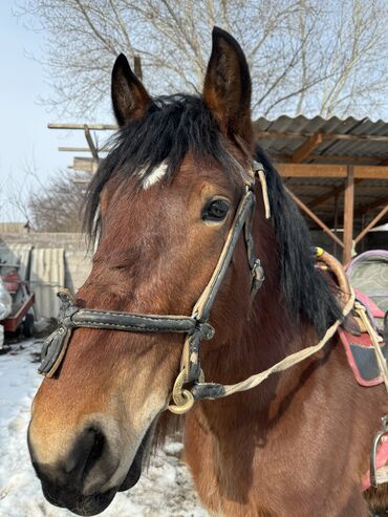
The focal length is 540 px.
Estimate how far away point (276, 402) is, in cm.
148.6
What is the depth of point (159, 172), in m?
1.230
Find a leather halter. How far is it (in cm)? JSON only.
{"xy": [170, 321], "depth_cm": 112.7}
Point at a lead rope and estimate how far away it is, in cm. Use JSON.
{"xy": [262, 375], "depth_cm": 134.9}
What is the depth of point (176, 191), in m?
1.211
